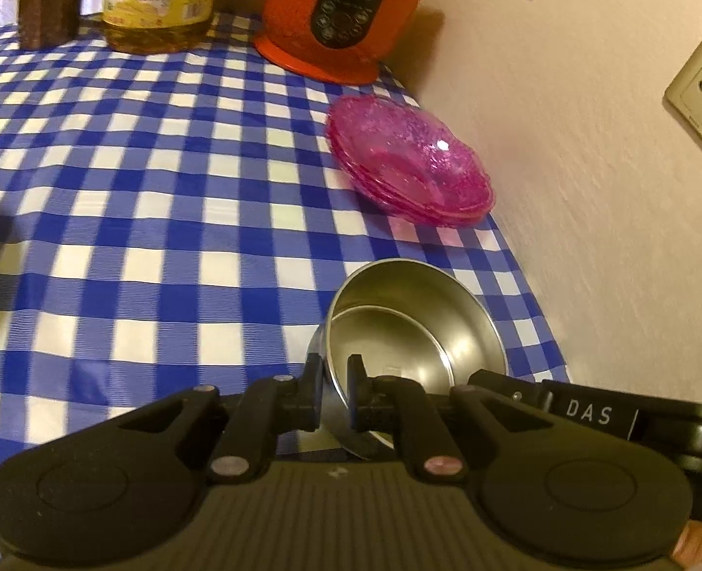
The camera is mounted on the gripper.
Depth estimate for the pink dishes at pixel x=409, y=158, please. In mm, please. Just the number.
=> 388
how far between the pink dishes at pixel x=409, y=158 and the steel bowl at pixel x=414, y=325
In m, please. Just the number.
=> 0.231
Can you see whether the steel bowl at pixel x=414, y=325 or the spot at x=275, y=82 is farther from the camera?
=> spot at x=275, y=82
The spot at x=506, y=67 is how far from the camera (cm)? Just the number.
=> 36.7
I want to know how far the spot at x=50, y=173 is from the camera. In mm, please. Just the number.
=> 219
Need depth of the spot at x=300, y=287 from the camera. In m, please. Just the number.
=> 0.258
